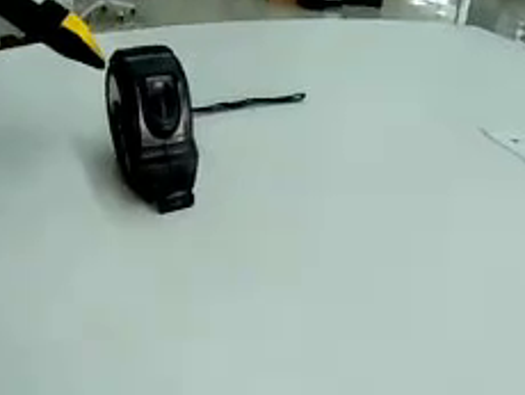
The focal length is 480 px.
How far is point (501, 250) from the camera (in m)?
0.28
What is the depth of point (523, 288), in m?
0.25
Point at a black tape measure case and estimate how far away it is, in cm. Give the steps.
Pixel: (149, 92)
Edge pixels: (141, 46), (162, 212)
Size in pixels = √((162 − 141)² + (212 − 46)²) = 167 px
Physical size ≈ 10.8 cm
Depth = focal length × physical size ÷ size in pixels = 480 × 10.8 ÷ 167 = 31.0 cm
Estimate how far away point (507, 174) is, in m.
0.37
